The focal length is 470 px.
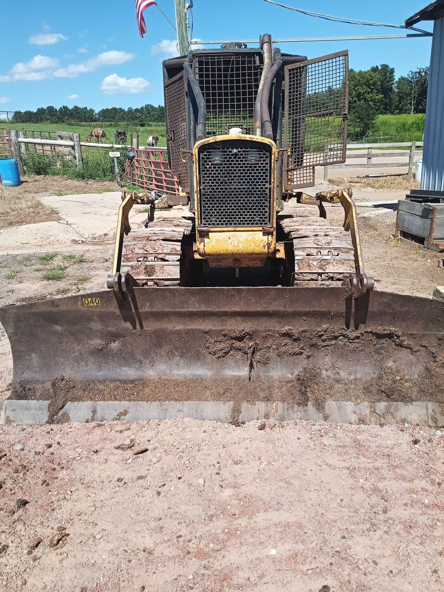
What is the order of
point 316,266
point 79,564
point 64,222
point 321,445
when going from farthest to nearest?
point 64,222, point 316,266, point 321,445, point 79,564

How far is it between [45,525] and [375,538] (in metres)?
1.88

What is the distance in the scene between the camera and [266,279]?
6180 millimetres

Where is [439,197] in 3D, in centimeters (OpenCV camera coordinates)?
(394, -178, 851)

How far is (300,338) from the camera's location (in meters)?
3.85

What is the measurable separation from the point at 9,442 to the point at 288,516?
2115 mm

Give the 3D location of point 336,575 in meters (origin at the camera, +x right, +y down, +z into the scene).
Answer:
(0.57, 1.39, 2.35)

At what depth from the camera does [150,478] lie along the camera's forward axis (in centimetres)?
312

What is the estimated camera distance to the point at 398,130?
154 ft

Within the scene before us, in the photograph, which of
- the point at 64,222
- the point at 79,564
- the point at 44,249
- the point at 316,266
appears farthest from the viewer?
the point at 64,222

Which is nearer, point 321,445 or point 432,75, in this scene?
point 321,445

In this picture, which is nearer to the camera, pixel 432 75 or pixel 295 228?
pixel 295 228

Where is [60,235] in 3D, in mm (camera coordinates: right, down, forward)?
(-3788, -1418, 11016)

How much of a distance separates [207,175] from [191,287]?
944 mm

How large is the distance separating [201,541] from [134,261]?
8.07 ft

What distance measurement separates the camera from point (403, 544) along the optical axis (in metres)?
2.53

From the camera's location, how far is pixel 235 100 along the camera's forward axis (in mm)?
4453

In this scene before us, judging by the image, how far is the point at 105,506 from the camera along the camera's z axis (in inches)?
113

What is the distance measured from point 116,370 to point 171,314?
2.21ft

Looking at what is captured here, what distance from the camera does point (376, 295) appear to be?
3652 millimetres

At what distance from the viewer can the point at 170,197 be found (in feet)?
16.1

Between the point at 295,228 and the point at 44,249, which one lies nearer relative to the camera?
the point at 295,228

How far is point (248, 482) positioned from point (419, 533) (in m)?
1.03
